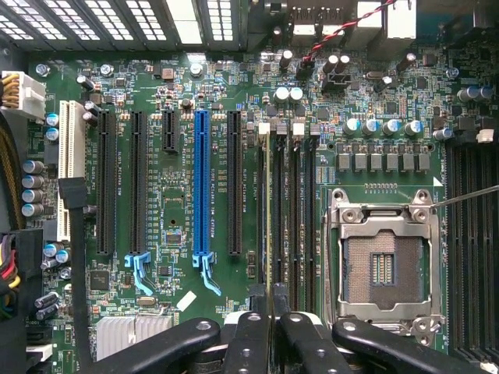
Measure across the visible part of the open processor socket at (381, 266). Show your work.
True size ~ 6.8 cm
Opposite edges: (337, 268), (439, 264)
Size in the image = sqrt((439 - 337)**2 + (268 - 264)**2) = 102 px
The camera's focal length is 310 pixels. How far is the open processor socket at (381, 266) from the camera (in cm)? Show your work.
Depth = focal length * true size / size in the image = 310 * 6.8 / 102 = 20.7 cm
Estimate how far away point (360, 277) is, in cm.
19.7
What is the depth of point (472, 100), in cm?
20.2
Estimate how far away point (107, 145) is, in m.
0.194
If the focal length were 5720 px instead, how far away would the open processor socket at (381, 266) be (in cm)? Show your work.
Depth = focal length * true size / size in the image = 5720 * 6.8 / 102 = 381.3 cm
